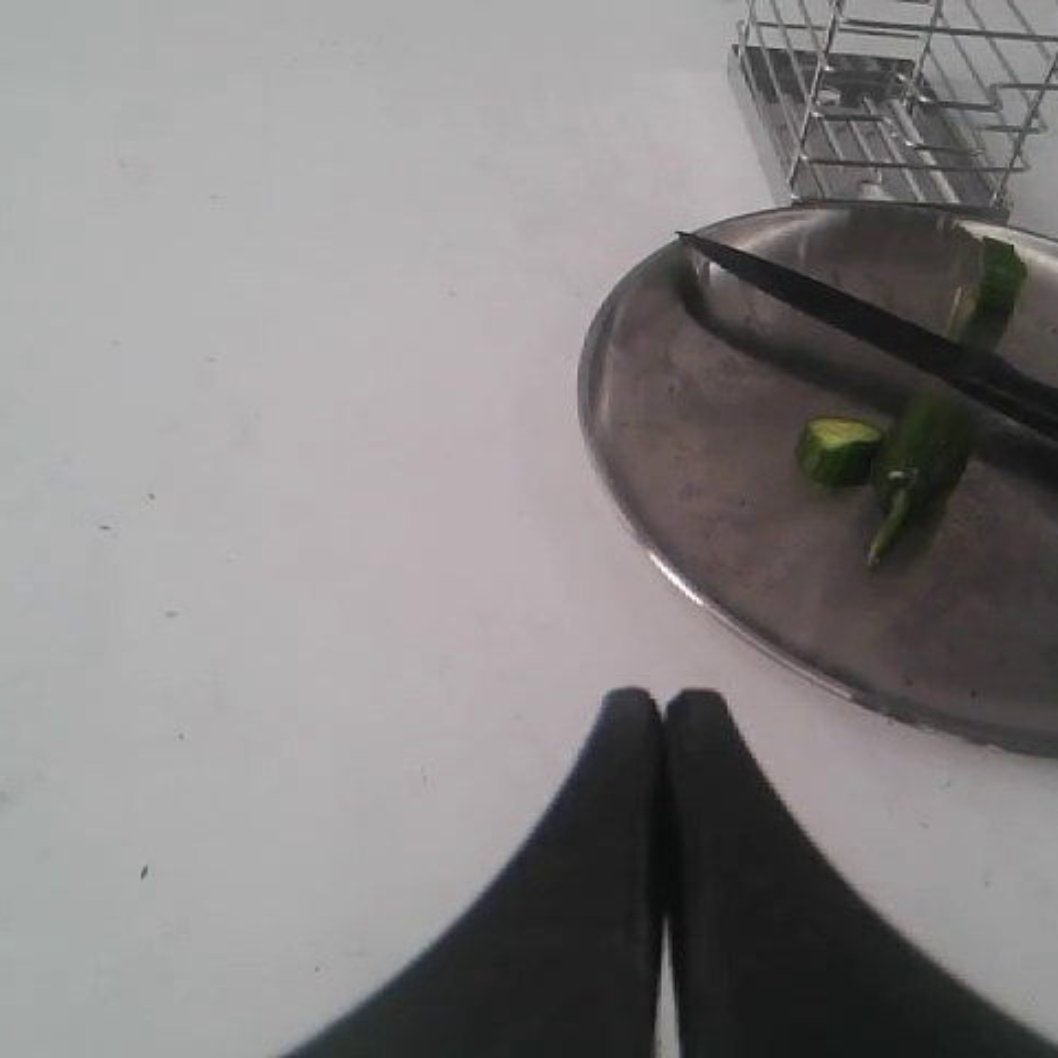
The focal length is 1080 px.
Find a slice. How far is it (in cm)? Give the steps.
Location: (836, 450)
Edge pixels: (796, 448), (875, 457)
Size in the image = sqrt((875 - 796)**2 + (457 - 448)**2) = 80 px
True size ~ 2.5 cm
Depth = focal length * true size / size in the image = 1080 * 2.5 / 80 = 33.8 cm
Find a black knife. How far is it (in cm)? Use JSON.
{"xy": [1001, 393], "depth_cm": 35.2}
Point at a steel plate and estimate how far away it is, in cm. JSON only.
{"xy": [1045, 660], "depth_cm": 29.8}
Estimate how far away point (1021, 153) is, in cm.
53.8
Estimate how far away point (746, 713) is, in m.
0.276
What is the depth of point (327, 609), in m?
0.284
